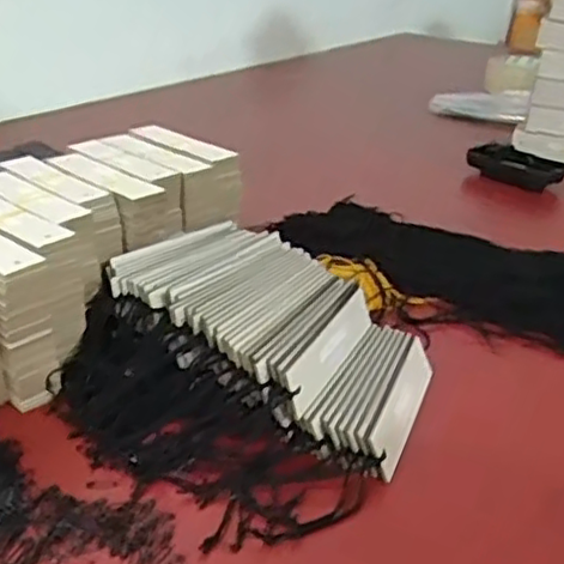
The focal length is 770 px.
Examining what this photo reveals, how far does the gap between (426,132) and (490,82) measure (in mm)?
222

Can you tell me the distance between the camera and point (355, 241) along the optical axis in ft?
2.54

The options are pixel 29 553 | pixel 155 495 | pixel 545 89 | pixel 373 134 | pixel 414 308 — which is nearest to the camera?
pixel 29 553

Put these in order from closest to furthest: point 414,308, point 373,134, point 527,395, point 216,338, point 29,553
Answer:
point 29,553 → point 216,338 → point 527,395 → point 414,308 → point 373,134

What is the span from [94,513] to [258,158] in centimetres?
111.7

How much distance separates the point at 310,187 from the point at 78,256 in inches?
37.54

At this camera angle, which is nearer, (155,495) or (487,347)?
(155,495)

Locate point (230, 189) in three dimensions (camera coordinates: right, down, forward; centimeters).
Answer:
(-4.6, -8.1, 67.7)

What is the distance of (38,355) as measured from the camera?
1.667 feet

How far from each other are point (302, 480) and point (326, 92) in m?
1.03

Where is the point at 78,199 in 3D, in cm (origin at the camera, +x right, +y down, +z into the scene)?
(-15.7, -6.4, 57.9)

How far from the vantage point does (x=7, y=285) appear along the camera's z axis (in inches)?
18.22

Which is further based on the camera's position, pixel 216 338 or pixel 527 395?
pixel 527 395

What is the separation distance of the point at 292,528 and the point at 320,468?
2.10 inches

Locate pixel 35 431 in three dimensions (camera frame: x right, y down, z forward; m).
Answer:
(-0.162, 0.098, 0.487)

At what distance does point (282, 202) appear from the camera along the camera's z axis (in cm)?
149.4

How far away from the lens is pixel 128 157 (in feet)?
2.20

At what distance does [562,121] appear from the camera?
1036 mm

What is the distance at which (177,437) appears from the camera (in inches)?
19.25

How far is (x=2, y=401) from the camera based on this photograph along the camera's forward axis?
51.2cm

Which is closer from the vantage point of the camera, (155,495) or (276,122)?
(155,495)

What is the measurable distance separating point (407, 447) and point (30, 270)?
0.877ft

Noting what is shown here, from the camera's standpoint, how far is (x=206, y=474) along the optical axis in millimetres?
456
